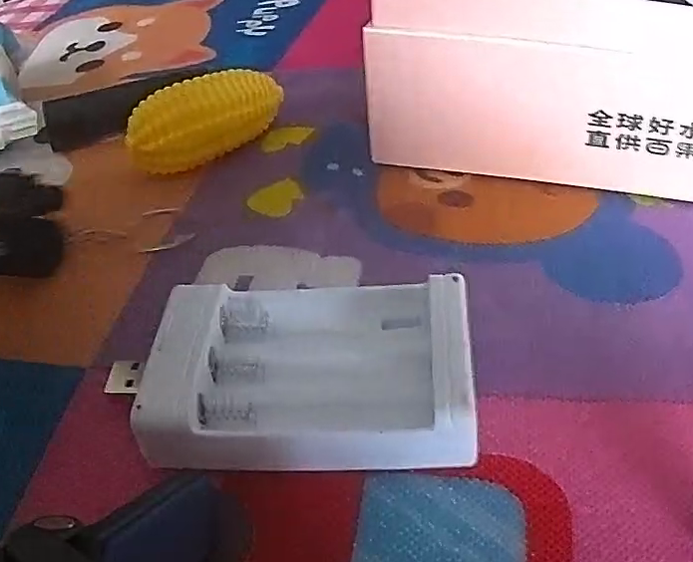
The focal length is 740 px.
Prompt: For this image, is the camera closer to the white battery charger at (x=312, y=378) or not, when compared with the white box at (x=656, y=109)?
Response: Yes

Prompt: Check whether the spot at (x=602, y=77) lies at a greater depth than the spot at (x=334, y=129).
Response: No

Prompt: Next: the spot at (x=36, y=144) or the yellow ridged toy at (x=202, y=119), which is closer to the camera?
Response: The yellow ridged toy at (x=202, y=119)

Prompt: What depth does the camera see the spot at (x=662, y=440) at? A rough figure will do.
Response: 16 centimetres

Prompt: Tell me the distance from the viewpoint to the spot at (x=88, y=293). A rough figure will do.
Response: 22 centimetres

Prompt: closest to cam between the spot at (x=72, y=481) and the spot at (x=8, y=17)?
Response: The spot at (x=72, y=481)

